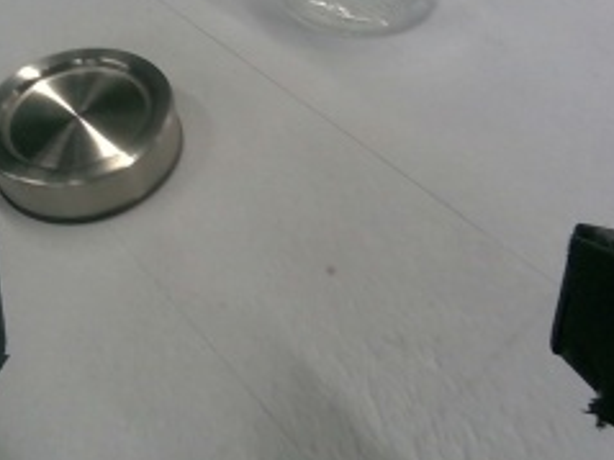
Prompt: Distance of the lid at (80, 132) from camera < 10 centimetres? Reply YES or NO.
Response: NO

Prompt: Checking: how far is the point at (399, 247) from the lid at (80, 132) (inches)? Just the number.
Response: 4.5

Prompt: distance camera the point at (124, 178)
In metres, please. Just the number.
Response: 0.179

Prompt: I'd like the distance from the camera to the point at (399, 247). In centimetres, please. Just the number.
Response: 18.9

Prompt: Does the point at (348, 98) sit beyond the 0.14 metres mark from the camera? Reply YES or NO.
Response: YES

